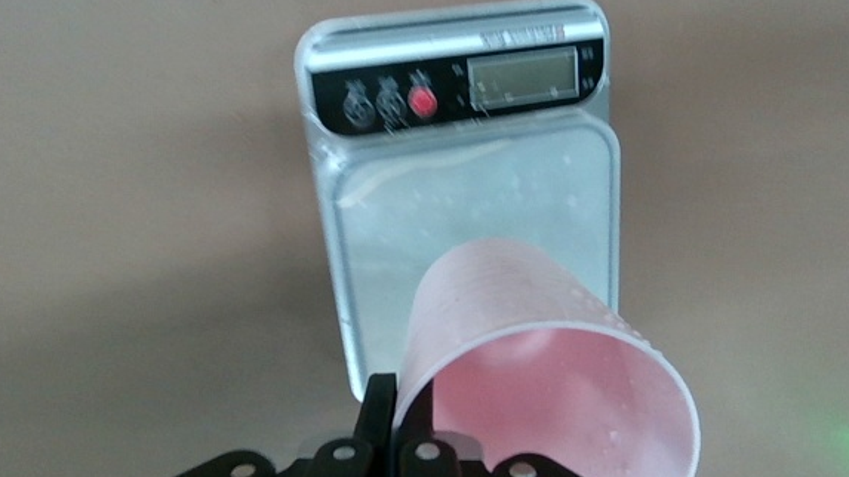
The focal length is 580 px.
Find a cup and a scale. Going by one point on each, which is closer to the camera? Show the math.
Cup: at (538, 371), depth ≈ 21.2 cm
Scale: at (458, 128), depth ≈ 26.8 cm
Compare the depths: 21.2 < 26.8
Closer to the camera: cup
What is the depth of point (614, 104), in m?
0.312
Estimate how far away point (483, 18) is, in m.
0.261
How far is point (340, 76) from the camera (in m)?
0.251
